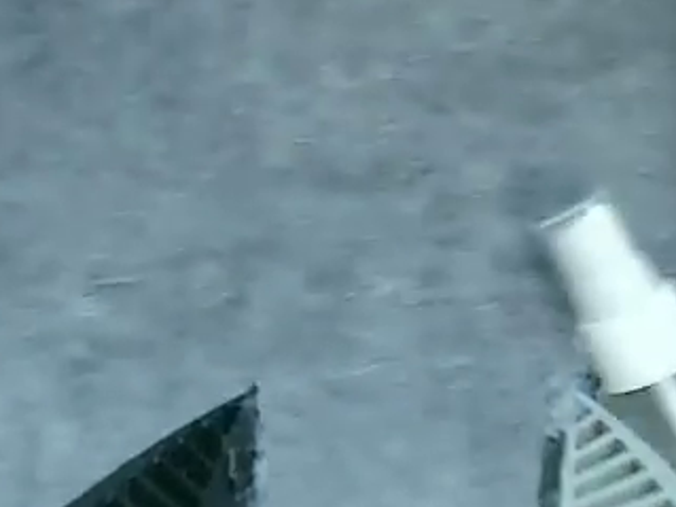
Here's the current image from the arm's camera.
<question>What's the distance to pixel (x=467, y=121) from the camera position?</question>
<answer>0.218 meters</answer>
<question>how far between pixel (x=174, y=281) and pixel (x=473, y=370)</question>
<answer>0.073 meters</answer>
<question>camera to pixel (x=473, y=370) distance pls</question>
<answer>0.223 meters</answer>
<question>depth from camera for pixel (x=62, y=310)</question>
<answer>0.226 meters</answer>
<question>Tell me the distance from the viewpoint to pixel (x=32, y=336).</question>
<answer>0.227 meters</answer>
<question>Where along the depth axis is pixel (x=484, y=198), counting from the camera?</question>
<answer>0.220 meters</answer>
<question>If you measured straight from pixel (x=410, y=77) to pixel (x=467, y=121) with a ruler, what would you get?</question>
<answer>0.016 meters</answer>
